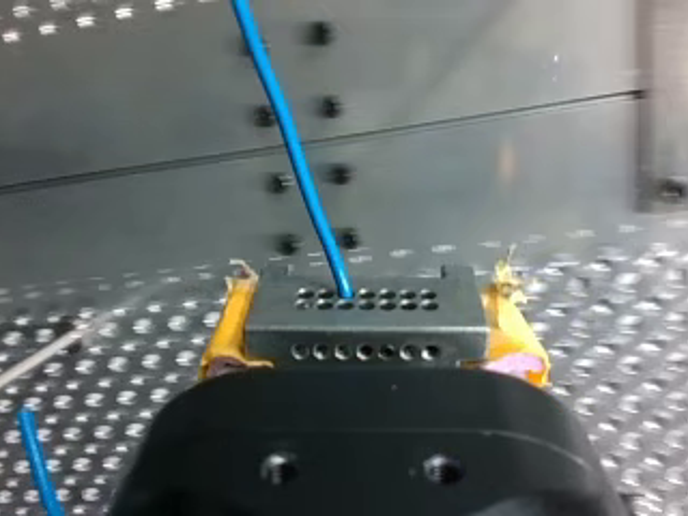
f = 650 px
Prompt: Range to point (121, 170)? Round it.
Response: 35 centimeters.

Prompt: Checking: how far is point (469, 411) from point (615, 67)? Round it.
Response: 24 centimeters.

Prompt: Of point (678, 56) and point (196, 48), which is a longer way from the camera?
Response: Point (196, 48).

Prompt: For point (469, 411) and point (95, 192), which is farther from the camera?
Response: Point (95, 192).

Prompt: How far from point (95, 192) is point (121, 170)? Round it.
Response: 2 centimeters.

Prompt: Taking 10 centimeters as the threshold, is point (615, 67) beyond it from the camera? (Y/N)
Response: Y.

